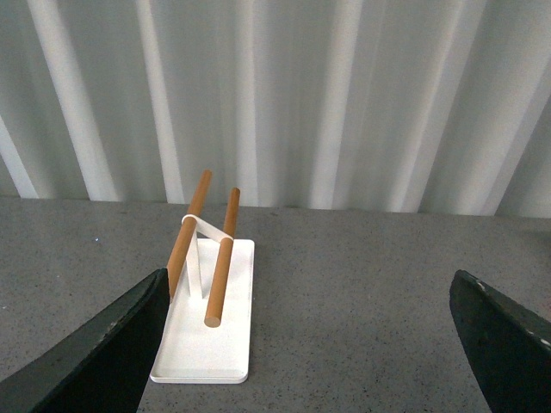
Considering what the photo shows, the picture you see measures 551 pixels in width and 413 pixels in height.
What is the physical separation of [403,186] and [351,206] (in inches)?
4.32

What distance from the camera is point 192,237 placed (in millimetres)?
375

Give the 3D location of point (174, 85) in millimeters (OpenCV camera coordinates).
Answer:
(-165, -206, 559)

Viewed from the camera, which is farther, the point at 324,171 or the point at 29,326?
the point at 324,171

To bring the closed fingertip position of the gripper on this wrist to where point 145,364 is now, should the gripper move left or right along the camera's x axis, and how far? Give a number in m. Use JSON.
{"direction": "left", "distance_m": 0.041}

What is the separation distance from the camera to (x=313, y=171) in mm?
663

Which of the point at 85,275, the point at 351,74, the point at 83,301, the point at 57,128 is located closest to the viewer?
the point at 83,301

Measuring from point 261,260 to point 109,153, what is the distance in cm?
35.4

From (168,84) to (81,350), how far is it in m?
0.555

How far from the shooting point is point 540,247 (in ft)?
2.024

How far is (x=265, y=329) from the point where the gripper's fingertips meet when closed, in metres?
0.356

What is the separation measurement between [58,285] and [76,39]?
374mm

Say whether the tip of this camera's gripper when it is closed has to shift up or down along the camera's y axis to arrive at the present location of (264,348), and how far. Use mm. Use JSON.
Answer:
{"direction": "down", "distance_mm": 142}

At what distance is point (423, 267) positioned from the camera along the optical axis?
0.551 m

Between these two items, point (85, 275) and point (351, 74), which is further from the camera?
point (351, 74)

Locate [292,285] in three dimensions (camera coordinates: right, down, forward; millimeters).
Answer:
(25, 108, 504)

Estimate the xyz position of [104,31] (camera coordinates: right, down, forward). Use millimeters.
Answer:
(-272, -288, 543)

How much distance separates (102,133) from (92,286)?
28.3 centimetres

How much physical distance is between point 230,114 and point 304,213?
0.764ft

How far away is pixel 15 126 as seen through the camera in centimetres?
60.0

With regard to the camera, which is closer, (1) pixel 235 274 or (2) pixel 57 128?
(1) pixel 235 274

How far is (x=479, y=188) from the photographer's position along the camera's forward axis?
663 millimetres

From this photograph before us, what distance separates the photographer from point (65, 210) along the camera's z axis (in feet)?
2.155

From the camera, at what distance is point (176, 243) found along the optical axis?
1.162 feet

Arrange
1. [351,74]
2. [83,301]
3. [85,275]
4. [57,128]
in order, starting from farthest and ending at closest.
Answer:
[57,128]
[351,74]
[85,275]
[83,301]

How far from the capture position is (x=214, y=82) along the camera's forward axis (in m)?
0.587

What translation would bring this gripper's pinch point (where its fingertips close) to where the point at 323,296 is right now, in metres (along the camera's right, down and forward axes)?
(0.059, 0.098, 0.384)
